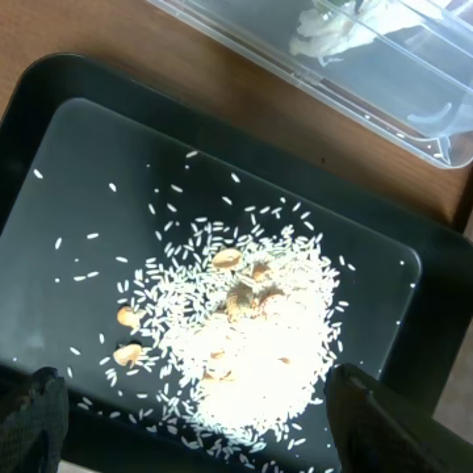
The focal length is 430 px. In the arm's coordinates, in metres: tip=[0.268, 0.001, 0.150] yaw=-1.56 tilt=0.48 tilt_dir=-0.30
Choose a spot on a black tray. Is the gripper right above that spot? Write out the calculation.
Black tray: pixel (93, 130)
Spot straight below the gripper: (149, 295)
Error right in the image ≈ -0.032 m
Error up in the image ≈ 0.094 m
Image right, in the arm's axes = (cos(yaw), sin(yaw)) = (cos(-1.56), sin(-1.56)) = (0.011, -1.000)
Image up, in the arm's axes = (-sin(yaw), cos(yaw)) = (1.000, 0.011)
Move = error right × image right + error up × image up = -0.032 × (0.011, -1.000) + 0.094 × (1.000, 0.011) = (0.094, 0.033) m
New position = tip + move = (0.268, 0.001) + (0.094, 0.033) = (0.362, 0.034) m
Length of the move = √(0.094² + 0.033²) = 0.100 m
Lined up (within 0.02 m)? 0.100 ≥ 0.02, so no
